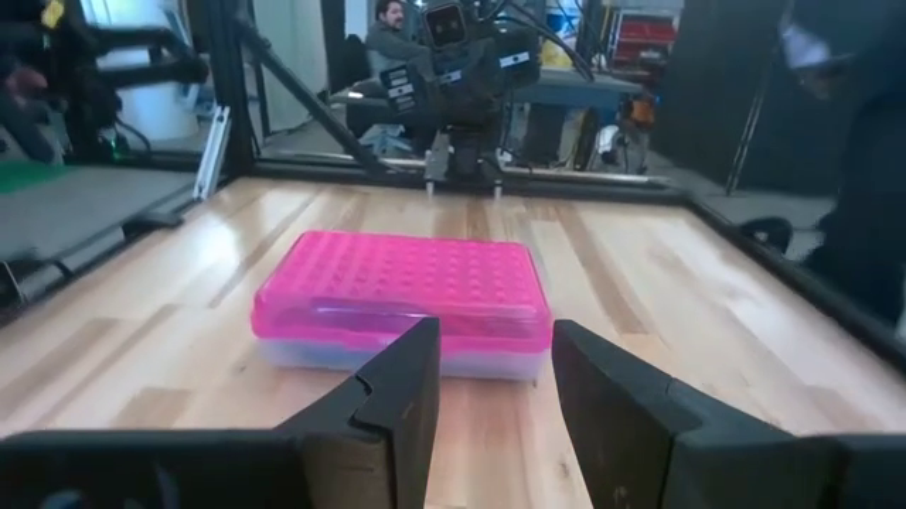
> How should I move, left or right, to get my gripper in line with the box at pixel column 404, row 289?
Left
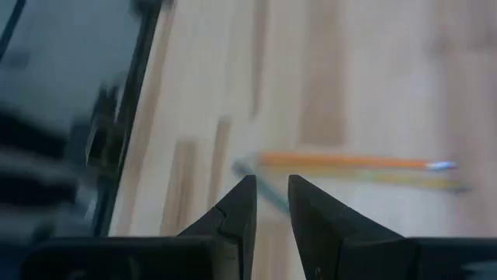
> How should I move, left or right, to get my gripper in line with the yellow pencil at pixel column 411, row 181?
Right
